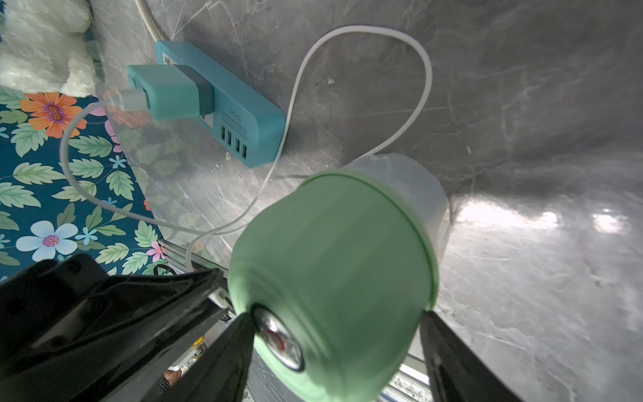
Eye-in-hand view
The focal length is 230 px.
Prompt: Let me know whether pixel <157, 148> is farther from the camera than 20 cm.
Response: yep

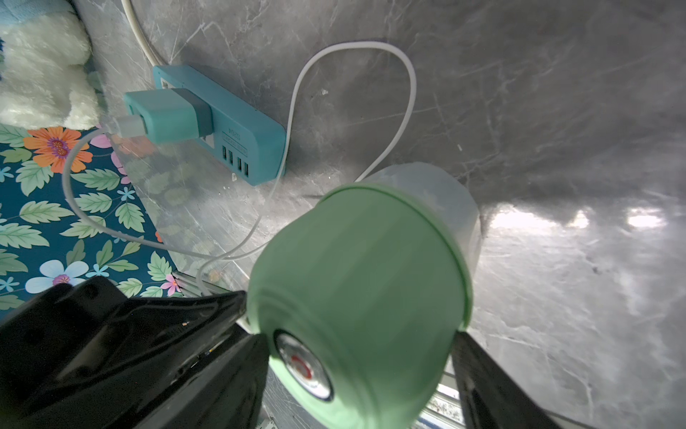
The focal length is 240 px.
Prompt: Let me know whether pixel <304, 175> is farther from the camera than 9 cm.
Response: yep

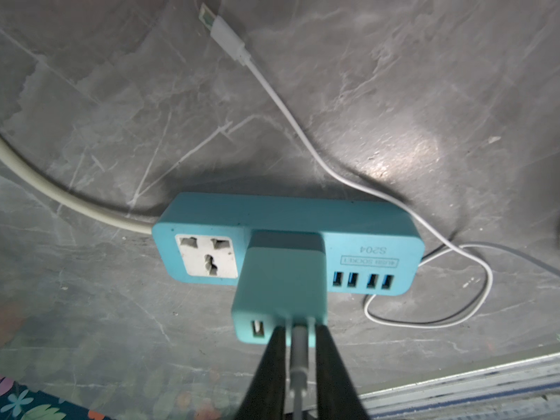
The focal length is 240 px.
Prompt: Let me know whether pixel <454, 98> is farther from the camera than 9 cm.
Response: yep

